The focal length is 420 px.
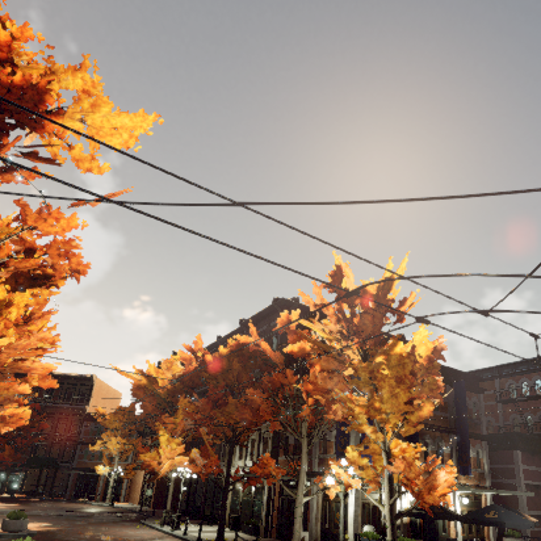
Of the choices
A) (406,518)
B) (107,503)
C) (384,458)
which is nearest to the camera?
(384,458)

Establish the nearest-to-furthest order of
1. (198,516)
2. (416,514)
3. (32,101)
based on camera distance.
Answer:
(32,101) → (416,514) → (198,516)

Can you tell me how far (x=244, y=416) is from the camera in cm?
1722

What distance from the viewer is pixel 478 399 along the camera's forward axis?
946 inches

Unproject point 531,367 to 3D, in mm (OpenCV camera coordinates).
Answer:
(18979, 7080, 28451)

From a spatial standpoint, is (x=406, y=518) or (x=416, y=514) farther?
(x=406, y=518)

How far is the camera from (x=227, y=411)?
1998 centimetres

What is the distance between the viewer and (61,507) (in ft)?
116

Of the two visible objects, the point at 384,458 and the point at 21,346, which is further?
the point at 384,458

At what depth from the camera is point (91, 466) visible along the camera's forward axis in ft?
157

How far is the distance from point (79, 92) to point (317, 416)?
45.7 feet

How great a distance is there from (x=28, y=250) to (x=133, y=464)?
43.7 m

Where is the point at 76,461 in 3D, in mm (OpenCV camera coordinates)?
(-22668, 22776, 48617)

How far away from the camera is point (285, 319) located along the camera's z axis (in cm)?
1790

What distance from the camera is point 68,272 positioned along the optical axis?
29.6 m

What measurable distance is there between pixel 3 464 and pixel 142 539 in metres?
34.6

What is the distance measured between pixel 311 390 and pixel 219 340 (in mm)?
24255

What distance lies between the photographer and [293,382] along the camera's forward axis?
17.1m

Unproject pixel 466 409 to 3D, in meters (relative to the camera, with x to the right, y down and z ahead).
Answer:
(10.81, 7.66, 21.46)

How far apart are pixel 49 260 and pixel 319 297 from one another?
844cm

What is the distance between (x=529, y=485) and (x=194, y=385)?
2223 cm

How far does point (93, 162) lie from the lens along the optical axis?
10.1 metres

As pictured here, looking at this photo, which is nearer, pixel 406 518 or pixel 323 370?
pixel 323 370
